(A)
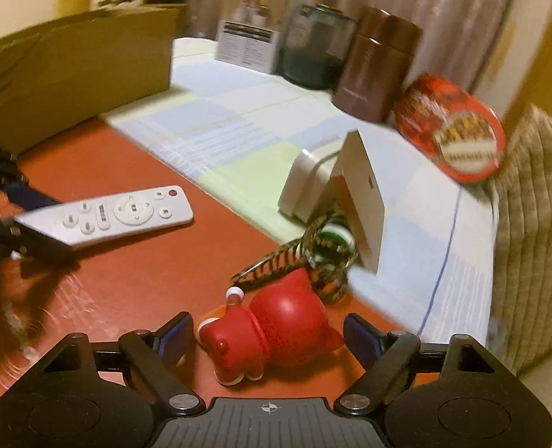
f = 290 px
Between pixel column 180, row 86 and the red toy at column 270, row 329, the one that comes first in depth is the red toy at column 270, row 329.
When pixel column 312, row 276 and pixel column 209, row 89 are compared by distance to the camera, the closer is pixel column 312, row 276.
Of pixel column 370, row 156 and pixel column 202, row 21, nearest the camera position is pixel column 370, row 156.
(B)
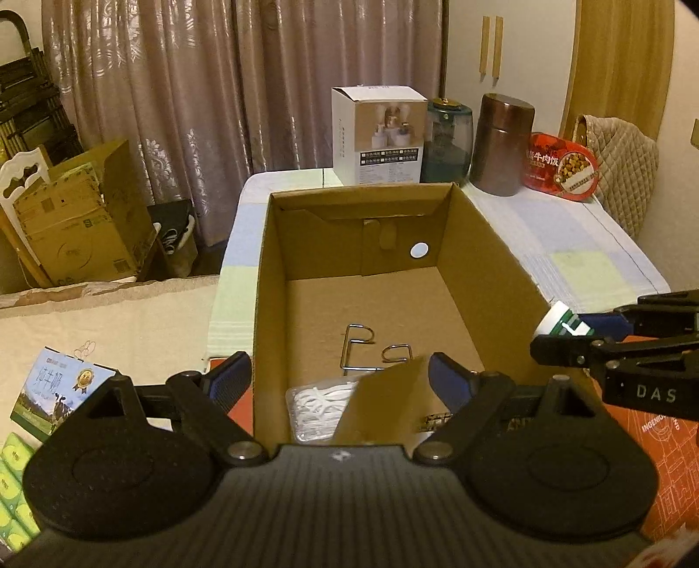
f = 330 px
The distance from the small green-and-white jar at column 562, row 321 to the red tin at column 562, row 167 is 598 millimetres.
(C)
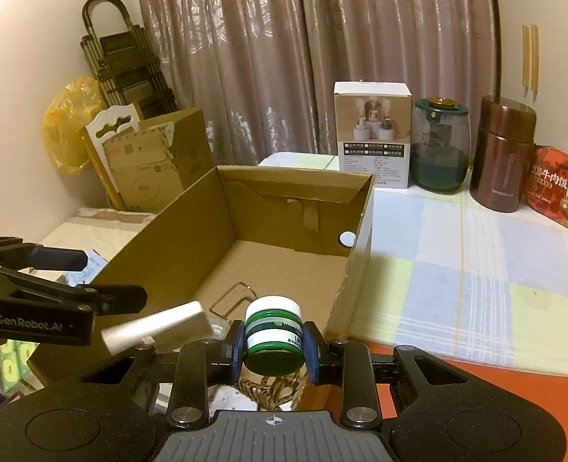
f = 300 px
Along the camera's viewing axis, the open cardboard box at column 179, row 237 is 343 millimetres out.
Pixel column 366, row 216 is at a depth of 269 millimetres.
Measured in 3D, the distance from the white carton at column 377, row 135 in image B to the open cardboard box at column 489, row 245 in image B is 299 millimetres.
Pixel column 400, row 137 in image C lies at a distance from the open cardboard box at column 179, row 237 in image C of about 391 millimetres.
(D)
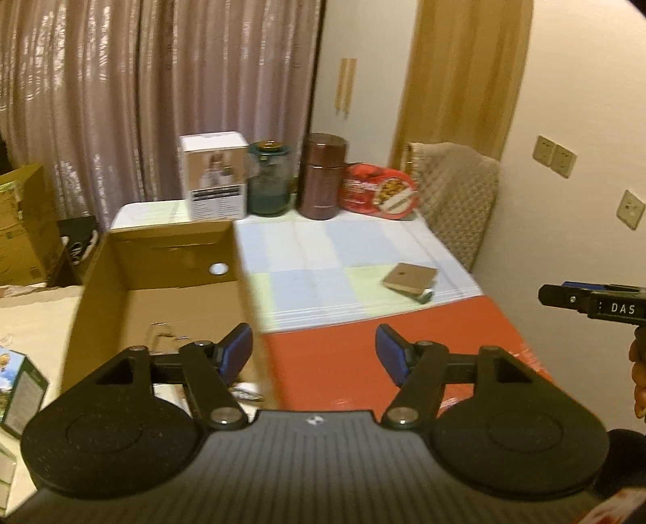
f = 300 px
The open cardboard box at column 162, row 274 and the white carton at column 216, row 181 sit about 242 millimetres from each other.
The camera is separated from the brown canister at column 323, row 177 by 678 millimetres.
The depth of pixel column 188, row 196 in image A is 231 millimetres.
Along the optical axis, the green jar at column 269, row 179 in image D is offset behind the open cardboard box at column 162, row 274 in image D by 201 millimetres.
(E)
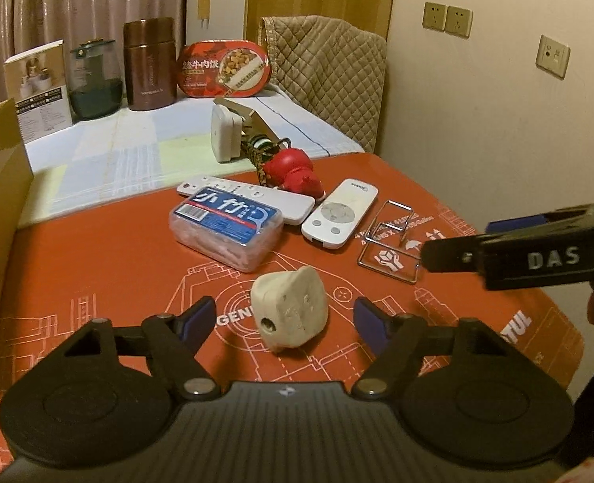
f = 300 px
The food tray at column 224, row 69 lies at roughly 536 millimetres from the camera.
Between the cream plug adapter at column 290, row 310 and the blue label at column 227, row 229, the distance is 88 millimetres.
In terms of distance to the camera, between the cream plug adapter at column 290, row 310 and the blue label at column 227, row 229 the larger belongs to the blue label.
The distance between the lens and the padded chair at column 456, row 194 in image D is 902 millimetres.
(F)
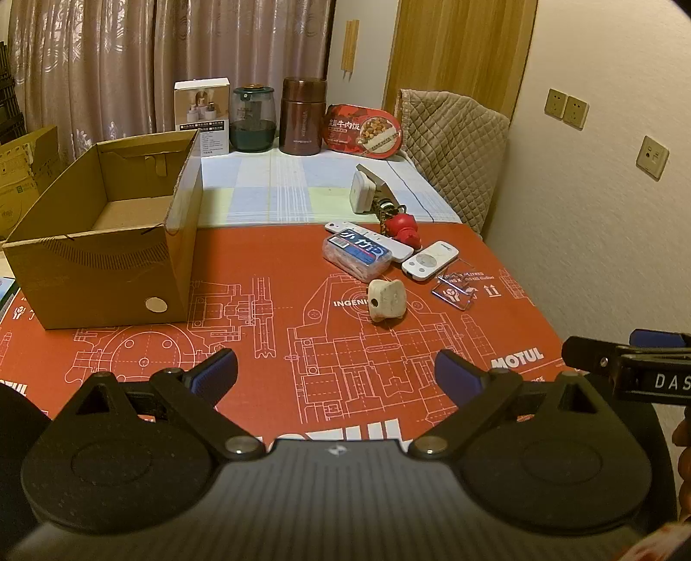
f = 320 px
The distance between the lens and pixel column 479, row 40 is 734 millimetres.
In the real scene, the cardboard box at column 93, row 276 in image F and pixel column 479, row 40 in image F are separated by 1108 millimetres, point to point.
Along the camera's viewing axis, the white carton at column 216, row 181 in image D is 605 millimetres out.
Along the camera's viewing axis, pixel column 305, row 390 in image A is 142 millimetres out.
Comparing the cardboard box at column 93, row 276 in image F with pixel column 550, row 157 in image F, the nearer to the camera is the cardboard box at column 93, row 276 in image F.
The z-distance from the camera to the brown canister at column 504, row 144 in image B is 527 millimetres.
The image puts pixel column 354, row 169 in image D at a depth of 744 millimetres.
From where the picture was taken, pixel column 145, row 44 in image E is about 416 millimetres away.
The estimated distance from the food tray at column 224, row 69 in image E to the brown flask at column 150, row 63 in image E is 162 millimetres.
